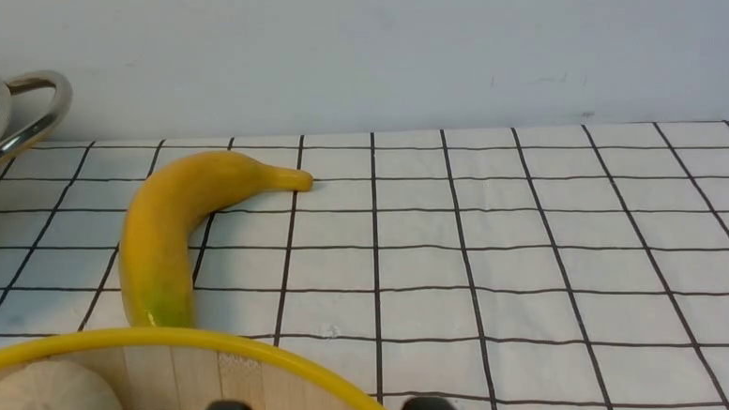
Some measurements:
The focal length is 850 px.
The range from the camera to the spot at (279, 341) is 39.1 cm.
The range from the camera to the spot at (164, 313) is 37.0 cm.
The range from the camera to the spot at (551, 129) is 58.9 cm.
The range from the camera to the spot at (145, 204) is 43.4 cm.
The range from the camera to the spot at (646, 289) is 42.8 cm.
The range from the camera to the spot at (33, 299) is 41.8 cm.
